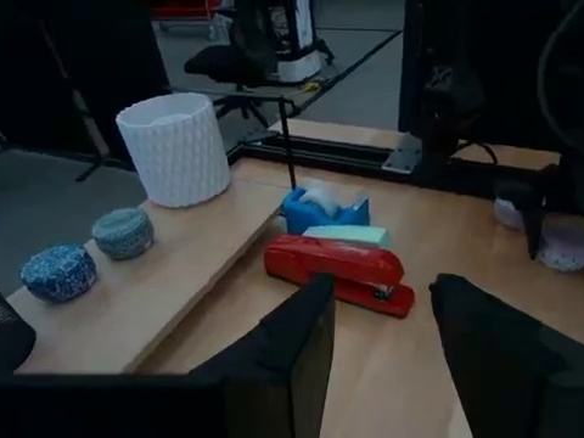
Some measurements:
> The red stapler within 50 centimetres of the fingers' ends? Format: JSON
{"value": true}
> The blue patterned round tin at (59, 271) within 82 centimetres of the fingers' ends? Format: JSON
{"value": true}
